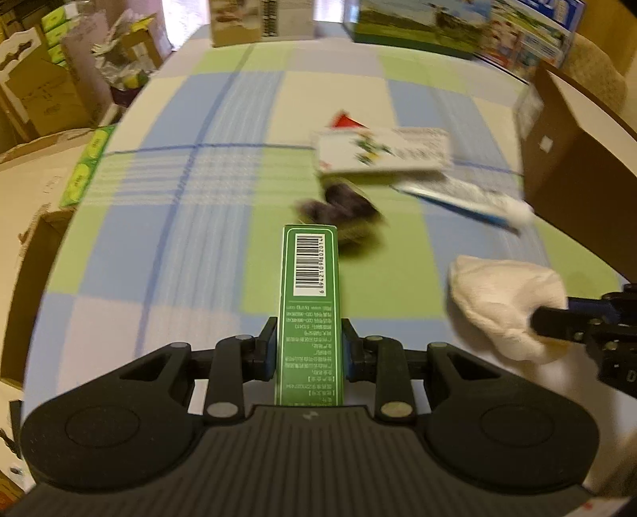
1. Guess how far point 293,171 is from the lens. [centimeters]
Approximately 26.7 cm
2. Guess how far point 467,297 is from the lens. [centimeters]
Approximately 17.7 cm
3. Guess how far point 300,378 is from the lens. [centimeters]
Approximately 10.4 cm
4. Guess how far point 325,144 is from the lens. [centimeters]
Approximately 24.2 cm
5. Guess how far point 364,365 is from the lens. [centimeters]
Approximately 10.1 cm
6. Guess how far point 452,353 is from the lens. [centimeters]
Approximately 8.7 cm
